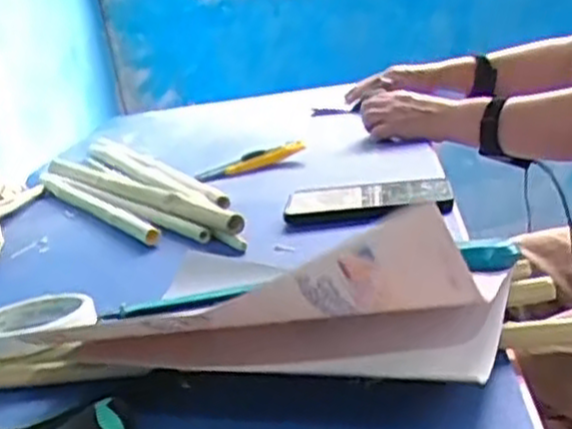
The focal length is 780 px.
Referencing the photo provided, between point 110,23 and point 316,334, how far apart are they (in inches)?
78.41

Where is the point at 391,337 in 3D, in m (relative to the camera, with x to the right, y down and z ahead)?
(0.062, 0.072, 0.461)

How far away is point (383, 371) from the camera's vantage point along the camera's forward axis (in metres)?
0.464

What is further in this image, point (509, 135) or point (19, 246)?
point (509, 135)

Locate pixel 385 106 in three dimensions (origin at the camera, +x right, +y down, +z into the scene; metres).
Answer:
(0.134, -0.145, 1.055)

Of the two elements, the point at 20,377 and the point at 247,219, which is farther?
the point at 247,219

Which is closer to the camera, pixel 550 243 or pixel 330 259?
pixel 330 259

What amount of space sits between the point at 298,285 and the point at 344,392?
0.221 feet

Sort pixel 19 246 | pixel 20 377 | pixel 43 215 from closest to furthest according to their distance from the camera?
pixel 20 377 < pixel 19 246 < pixel 43 215

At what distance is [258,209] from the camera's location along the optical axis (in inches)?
30.57

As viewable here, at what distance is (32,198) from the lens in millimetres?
1018

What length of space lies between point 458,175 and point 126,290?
1856 millimetres

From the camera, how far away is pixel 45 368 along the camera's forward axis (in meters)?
0.521

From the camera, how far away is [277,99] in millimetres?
1366

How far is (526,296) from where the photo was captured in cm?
54.3

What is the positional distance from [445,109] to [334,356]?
0.622m

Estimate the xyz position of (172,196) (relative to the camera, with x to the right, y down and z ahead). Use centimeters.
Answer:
(-11.8, -1.8, 82.0)

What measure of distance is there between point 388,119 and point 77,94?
4.307 ft

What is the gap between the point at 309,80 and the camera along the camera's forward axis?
7.921 feet

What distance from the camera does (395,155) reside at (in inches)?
38.80

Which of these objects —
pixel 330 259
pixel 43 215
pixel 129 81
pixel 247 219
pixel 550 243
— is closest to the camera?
pixel 330 259

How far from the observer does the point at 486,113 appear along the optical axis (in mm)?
1022

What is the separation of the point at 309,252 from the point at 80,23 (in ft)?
5.395
